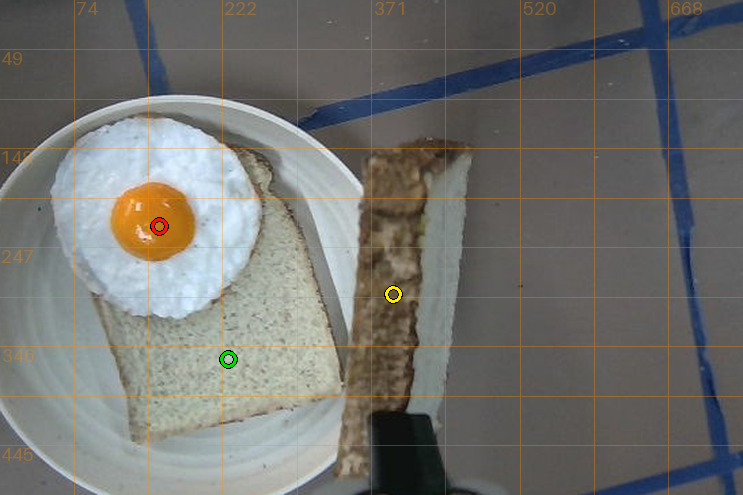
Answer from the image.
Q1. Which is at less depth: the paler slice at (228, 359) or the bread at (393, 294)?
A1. bread

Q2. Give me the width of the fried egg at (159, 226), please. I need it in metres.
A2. 0.092

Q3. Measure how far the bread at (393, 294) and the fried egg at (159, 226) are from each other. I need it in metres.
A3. 0.157

